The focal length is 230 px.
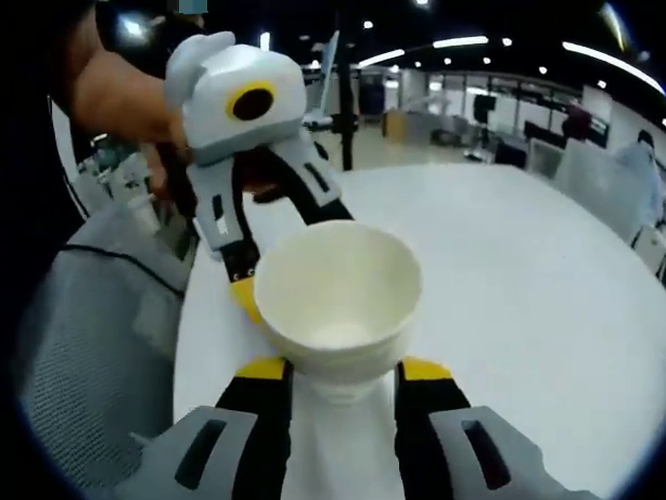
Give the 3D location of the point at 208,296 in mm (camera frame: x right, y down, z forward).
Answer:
(-161, 59, 261)

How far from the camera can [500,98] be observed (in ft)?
10.715

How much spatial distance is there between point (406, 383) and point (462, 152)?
5592 mm

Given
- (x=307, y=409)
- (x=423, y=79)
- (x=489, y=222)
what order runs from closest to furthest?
1. (x=307, y=409)
2. (x=489, y=222)
3. (x=423, y=79)

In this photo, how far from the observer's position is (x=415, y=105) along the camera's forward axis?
448.6 cm

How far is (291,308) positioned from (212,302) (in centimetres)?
19.2

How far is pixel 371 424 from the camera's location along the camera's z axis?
13.9cm

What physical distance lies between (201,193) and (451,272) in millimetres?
286

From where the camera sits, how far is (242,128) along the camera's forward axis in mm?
113

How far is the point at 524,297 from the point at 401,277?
24.7 cm

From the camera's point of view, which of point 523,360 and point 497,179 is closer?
point 523,360

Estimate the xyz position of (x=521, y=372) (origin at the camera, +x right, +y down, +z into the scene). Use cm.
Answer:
(18.5, 12.0, 14.4)

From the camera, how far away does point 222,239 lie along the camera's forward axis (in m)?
0.127

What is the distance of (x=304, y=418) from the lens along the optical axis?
0.146 m

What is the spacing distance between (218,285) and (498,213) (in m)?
0.544

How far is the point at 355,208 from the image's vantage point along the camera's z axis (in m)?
0.425

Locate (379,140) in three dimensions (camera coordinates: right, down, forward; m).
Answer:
(1.083, -2.636, 4.983)

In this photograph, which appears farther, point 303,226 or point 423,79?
point 423,79

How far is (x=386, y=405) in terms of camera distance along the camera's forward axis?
0.496ft

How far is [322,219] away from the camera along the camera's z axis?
0.148m

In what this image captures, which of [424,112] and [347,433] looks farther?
[424,112]

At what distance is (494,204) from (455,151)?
16.599ft

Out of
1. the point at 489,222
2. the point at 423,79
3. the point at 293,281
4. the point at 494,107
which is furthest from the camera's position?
the point at 423,79
